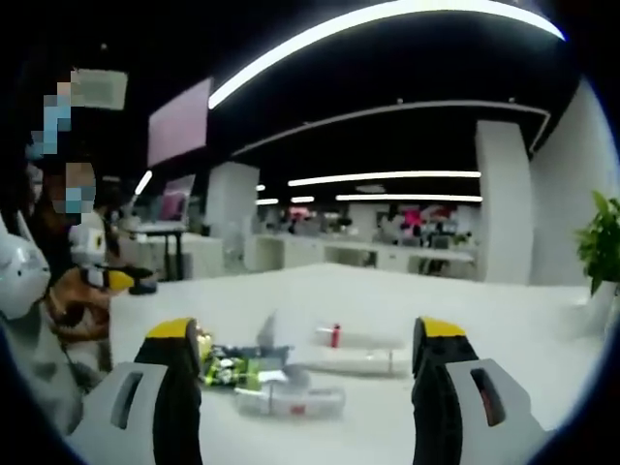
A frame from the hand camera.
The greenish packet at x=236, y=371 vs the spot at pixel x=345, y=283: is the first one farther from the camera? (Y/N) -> N
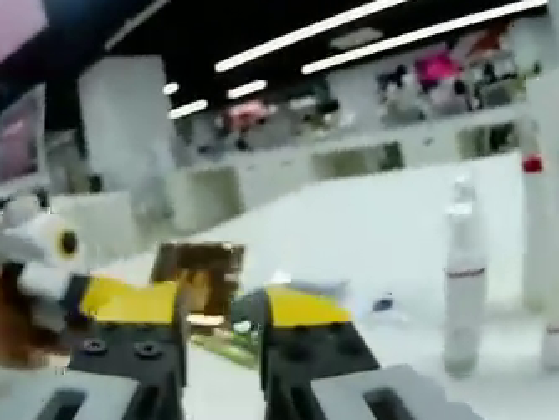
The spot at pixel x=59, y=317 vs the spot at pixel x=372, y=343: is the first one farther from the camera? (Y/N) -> N
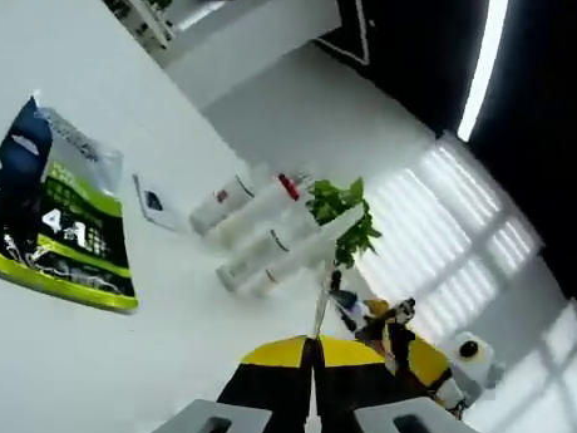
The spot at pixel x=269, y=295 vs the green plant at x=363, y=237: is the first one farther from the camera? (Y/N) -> N
